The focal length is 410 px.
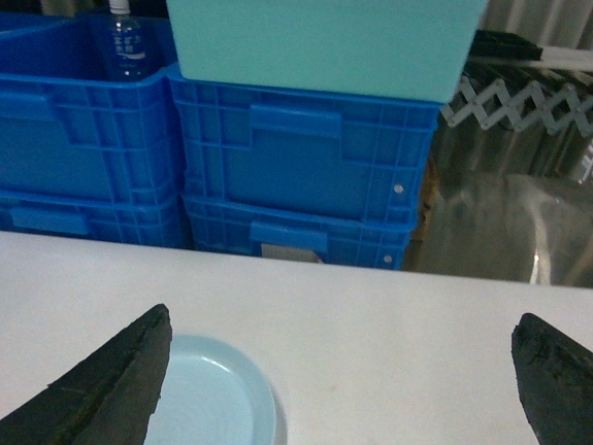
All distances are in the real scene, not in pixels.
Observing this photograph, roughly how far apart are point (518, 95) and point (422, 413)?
121.7 centimetres

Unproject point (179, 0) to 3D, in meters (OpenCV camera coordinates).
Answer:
(-0.117, -0.224, 0.418)

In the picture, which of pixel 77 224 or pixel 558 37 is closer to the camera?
pixel 77 224

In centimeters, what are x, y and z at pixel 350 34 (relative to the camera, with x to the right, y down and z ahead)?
(5.3, -18.7, 41.1)

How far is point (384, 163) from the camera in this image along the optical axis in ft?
1.595

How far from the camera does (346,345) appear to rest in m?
0.425

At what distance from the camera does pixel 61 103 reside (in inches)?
18.29

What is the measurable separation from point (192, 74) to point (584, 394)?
0.463 metres

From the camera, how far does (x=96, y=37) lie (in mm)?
818

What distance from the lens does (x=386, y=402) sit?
371mm

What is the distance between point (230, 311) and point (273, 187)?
0.545ft

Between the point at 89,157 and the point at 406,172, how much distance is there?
0.382 m

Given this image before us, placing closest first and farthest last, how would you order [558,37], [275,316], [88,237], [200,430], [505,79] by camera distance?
1. [200,430]
2. [275,316]
3. [88,237]
4. [505,79]
5. [558,37]

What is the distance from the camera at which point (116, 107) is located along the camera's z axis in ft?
1.514

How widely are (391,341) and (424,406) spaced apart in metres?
0.077

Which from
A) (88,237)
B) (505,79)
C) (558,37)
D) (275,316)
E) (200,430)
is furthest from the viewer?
(558,37)

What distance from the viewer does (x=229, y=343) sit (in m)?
0.420

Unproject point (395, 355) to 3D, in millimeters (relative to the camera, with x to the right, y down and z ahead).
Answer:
(101, 137, 418)

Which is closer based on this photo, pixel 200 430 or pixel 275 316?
pixel 200 430

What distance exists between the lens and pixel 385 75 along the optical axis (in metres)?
0.428

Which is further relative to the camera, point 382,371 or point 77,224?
point 77,224

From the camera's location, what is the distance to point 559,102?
4.255ft

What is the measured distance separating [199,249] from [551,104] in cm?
122.2
